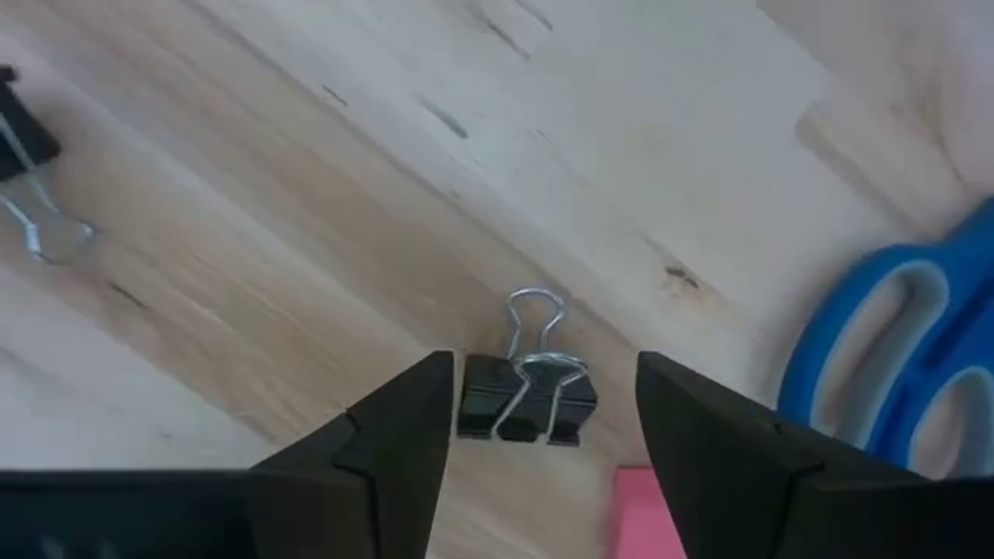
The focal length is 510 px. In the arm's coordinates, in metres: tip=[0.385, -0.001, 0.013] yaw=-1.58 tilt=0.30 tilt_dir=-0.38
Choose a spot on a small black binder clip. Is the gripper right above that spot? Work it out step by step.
Small black binder clip: at (528, 406)
Where the gripper would land: (532, 350)
Offset right in the picture ≈ -0.002 m
Offset up in the picture ≈ -0.013 m
Picture right, in the arm's axes = (cos(yaw), sin(yaw)) = (cos(-1.58), sin(-1.58)) = (-0.009, -1.000)
Picture up, in the arm's axes = (-sin(yaw), cos(yaw)) = (1.000, -0.009)
Move = offset right × picture right + offset up × picture up = -0.002 × (-0.009, -1.000) + (-0.013) × (1.000, -0.009) = (-0.013, 0.002) m
New position = tip + move = (0.385, -0.001) + (-0.013, 0.002) = (0.372, 0.001) m
Distance to move = √((-0.013)² + 0.002²) = 0.013 m
Lined up (within 0.02 m)? 0.013 < 0.02, so yes
